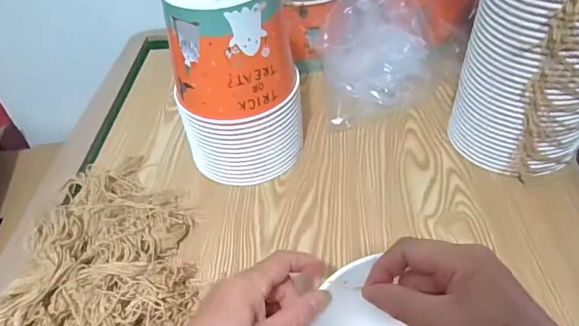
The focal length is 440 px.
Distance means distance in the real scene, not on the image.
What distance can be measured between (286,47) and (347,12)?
20.0cm

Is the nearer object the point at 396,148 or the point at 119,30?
the point at 396,148

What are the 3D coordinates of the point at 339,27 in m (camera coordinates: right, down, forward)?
(0.077, -0.210, 0.697)

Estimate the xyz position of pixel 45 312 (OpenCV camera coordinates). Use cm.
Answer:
(-25.3, 15.5, 44.0)

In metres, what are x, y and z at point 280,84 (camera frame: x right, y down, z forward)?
(-0.011, -0.095, 0.534)

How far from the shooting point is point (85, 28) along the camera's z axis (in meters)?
1.286

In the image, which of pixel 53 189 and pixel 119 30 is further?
pixel 119 30

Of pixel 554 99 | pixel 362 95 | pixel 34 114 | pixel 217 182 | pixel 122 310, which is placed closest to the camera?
pixel 122 310

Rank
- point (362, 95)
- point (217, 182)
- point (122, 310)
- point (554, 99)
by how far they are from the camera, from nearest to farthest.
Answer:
point (122, 310) < point (554, 99) < point (217, 182) < point (362, 95)

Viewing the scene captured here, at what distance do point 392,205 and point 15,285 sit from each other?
45.4cm

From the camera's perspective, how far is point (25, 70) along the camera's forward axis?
47.01 inches

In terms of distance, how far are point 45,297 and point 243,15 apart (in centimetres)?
35.8

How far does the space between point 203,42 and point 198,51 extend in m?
0.014

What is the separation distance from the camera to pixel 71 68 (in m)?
1.286

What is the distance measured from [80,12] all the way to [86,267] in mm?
1040

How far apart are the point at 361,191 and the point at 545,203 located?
0.744 feet

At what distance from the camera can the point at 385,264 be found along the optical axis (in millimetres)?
298

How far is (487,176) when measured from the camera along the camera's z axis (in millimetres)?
597

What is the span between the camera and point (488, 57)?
54.3 cm

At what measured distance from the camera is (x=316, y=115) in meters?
0.702

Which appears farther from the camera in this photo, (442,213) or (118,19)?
(118,19)

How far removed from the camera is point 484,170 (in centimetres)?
60.3

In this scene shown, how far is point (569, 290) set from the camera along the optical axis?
1.494 ft
